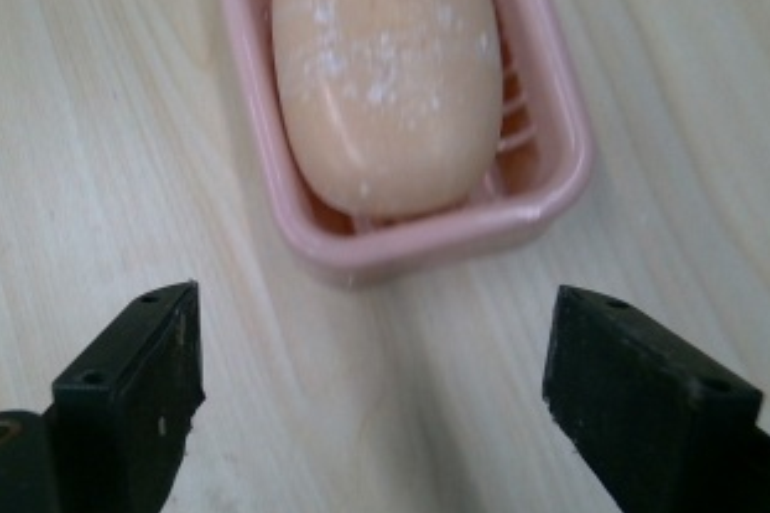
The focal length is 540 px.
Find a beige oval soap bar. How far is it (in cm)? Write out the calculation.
Position in the image: (385, 43)
Endpoints: (281, 99), (501, 99)
Size in the image = 501 − 281 = 220 px
Physical size ≈ 5.6 cm
Depth = focal length × physical size / size in the image = 540 × 5.6 / 220 = 13.7 cm
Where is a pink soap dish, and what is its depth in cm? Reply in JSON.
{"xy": [355, 249], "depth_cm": 13.6}
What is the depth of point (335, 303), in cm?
16.8
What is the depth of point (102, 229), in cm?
17.8
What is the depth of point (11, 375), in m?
0.17
